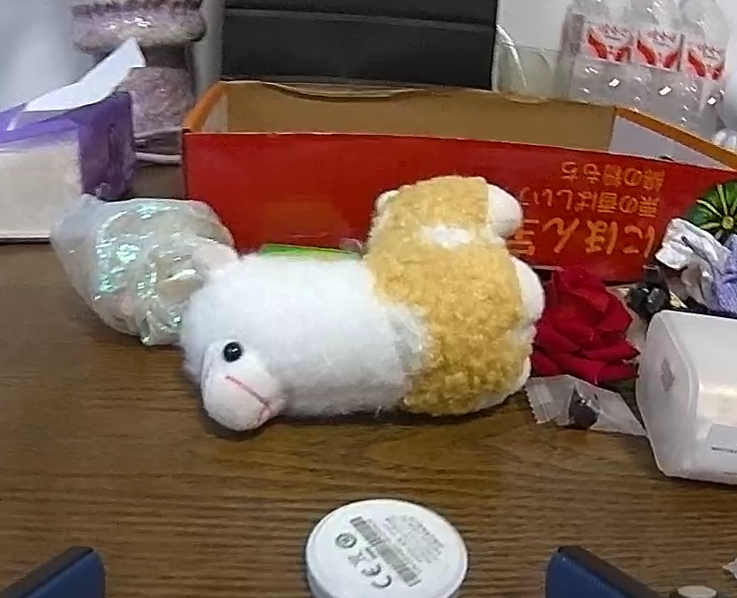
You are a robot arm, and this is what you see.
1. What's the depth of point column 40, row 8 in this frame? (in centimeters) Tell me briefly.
Looks like 68.4cm.
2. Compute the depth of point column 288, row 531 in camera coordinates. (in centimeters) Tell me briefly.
18.5cm, roughly.
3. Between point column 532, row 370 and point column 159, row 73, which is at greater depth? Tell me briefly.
Point column 159, row 73, it's more distant.
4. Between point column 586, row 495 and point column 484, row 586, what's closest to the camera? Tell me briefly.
Point column 484, row 586, I think.
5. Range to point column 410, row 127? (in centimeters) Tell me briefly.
54.2cm.
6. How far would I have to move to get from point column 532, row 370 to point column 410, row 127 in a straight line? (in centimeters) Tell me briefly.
32.9cm
